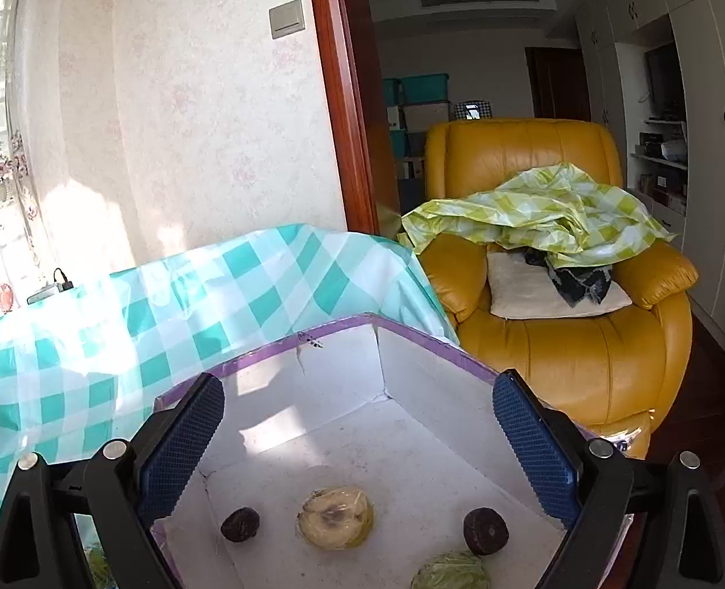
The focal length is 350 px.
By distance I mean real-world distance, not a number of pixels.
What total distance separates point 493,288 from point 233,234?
0.771 metres

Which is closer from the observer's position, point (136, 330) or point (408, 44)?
point (136, 330)

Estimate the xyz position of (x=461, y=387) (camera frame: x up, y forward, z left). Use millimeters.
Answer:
(-81, 290, -86)

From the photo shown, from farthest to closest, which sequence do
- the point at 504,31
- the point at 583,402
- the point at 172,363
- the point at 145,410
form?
the point at 504,31 → the point at 583,402 → the point at 172,363 → the point at 145,410

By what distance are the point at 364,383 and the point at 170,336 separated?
36.8cm

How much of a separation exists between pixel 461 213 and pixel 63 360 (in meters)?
1.079

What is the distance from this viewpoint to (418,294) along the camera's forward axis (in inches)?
14.83

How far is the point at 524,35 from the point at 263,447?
518.4 centimetres

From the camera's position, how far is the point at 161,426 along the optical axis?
0.251 ft

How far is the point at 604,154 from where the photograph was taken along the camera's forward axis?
1076mm

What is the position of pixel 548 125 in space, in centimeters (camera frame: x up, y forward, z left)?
(66.3, 113.7, -74.3)

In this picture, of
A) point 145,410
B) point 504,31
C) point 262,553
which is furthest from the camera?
point 504,31

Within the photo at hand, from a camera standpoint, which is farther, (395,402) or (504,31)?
(504,31)

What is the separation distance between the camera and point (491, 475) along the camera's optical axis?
27.7 cm

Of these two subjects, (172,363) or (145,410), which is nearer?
(145,410)

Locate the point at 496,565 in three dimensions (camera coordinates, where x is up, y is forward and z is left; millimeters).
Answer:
(-215, 201, -105)

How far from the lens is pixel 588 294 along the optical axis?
807mm

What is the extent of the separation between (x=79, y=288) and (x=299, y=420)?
489 mm

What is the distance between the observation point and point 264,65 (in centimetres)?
69.3

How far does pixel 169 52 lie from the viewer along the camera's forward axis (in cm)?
73.2

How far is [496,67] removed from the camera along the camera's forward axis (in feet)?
12.108

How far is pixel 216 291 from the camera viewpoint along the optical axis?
1.920 ft

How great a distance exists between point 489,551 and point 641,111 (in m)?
3.240
